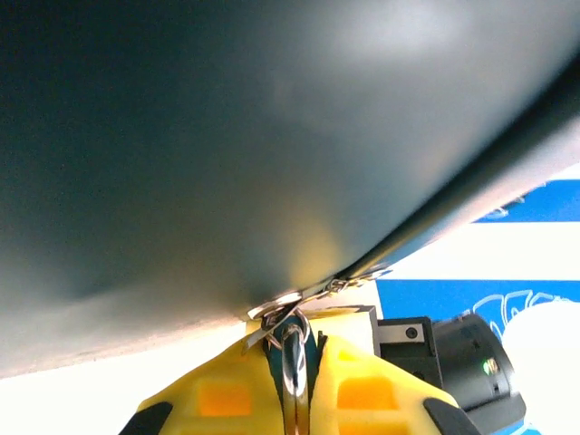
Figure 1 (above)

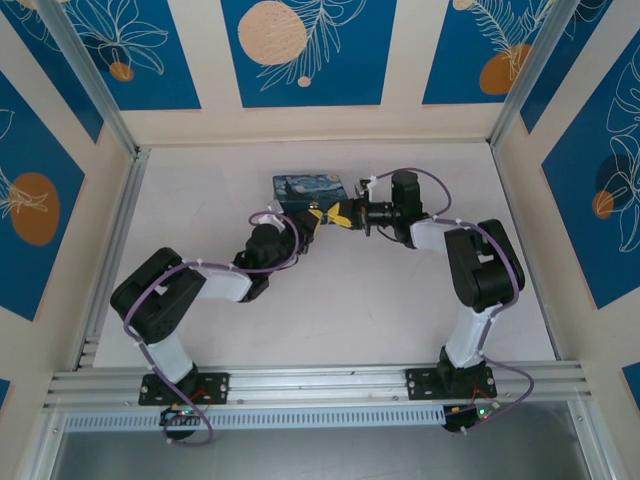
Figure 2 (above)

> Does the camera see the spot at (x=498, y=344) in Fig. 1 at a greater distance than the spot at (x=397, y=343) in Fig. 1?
yes
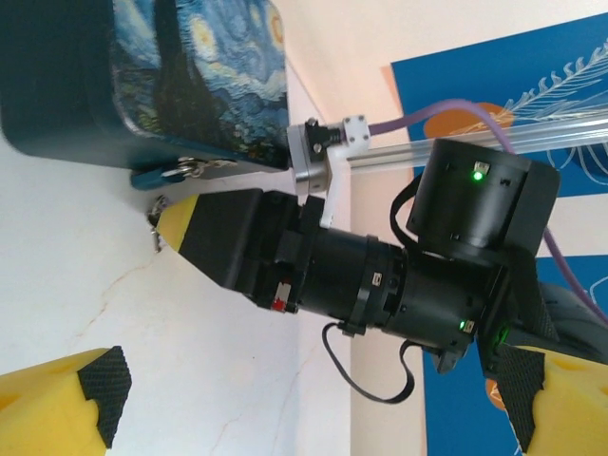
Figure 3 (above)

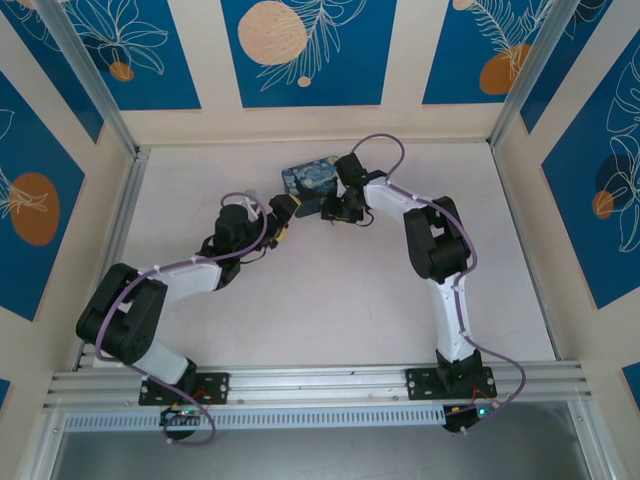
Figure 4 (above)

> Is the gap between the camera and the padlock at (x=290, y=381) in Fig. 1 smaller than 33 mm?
no
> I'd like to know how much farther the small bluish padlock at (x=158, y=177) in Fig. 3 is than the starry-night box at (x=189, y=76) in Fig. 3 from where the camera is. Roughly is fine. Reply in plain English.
The range offset of the small bluish padlock at (x=158, y=177) in Fig. 3 beyond the starry-night box at (x=189, y=76) in Fig. 3 is 47 mm.
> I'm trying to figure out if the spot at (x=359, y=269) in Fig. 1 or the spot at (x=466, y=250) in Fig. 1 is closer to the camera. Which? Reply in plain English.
Measured from the camera, the closer of the spot at (x=359, y=269) in Fig. 1 and the spot at (x=466, y=250) in Fig. 1 is the spot at (x=359, y=269) in Fig. 1.
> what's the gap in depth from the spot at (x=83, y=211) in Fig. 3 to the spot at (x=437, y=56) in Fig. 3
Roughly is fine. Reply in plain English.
Subtracting the depth of the spot at (x=83, y=211) in Fig. 3 from that of the spot at (x=437, y=56) in Fig. 3 gives 341 mm.
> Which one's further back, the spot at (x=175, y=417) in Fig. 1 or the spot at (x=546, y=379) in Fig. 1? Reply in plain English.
Between the spot at (x=175, y=417) in Fig. 1 and the spot at (x=546, y=379) in Fig. 1, the object deeper in the scene is the spot at (x=546, y=379) in Fig. 1.
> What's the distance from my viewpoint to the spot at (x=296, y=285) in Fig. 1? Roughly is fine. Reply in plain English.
Looking through the camera, the spot at (x=296, y=285) in Fig. 1 is about 88 mm away.
